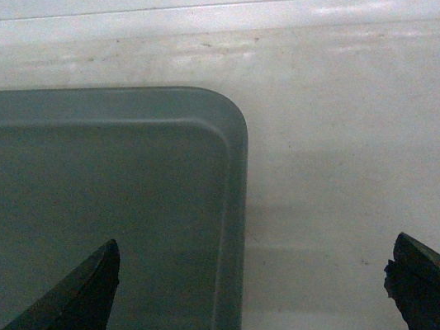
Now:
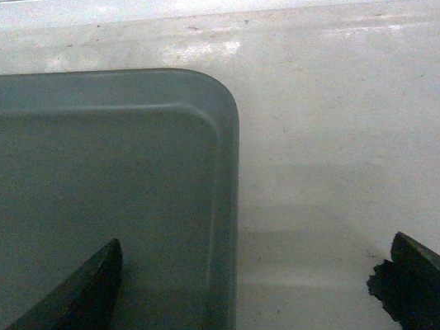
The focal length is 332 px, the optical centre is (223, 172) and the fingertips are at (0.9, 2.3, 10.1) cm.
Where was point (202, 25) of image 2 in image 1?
[215, 42]
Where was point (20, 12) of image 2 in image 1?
[45, 28]
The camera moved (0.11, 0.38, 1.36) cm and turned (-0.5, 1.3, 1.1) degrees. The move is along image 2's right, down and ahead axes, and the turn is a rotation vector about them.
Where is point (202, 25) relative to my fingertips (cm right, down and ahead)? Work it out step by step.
Same point in image 1: (215, 42)
Lens distortion: small
Corrected for the turn = (215, 42) rotated by (0.5, -1.3, -1.1) degrees = (205, 39)
Disparity in y = 39 − 25 = 14 px
Pixels from centre = 39 − 172 = -133 px
Depth = (focal length × move down − pixels from centre × move ahead) / disparity = (332 × 0.38 − (-133) × 1.36) / 14 = (126.16 − (-180.88)) / 14 = 307.04 / 14 = 21.9 cm
Right of the camera = (x − centre x) × depth / focal length = (202 − 223) × 21.9 / 332 = -1.4 cm
Down from the camera = (y − centre y) × depth / focal length = (25 − 172) × 21.9 / 332 = -9.7 cm
Offset = (right, down, depth) − fingertips = (-1.4, -9.7, 21.9) − (0.9, 2.3, 10.1) = (-2.3, -12.0, 11.8) cm
Between the fingers? no
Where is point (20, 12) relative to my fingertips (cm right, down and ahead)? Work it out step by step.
Same point in image 1: (45, 28)
Lens distortion: small
Corrected for the turn = (45, 28) rotated by (0.5, -1.3, -1.1) degrees = (32, 26)
Disparity in y = 26 − 12 = 14 px
Pixels from centre = 26 − 172 = -146 px
Depth = (focal length × move down − pixels from centre × move ahead) / disparity = (332 × 0.38 − (-146) × 1.36) / 14 = (126.16 − (-198.56)) / 14 = 324.72 / 14 = 23.2 cm
Right of the camera ≈ -14.3 cm
Down from the camera ≈ -11.3 cm
Offset = (right, down, depth) − fingertips = (-14.3, -11.3, 23.2) − (0.9, 2.3, 10.1) = (-15.2, -13.6, 13.1) cm
Between the fingers? no
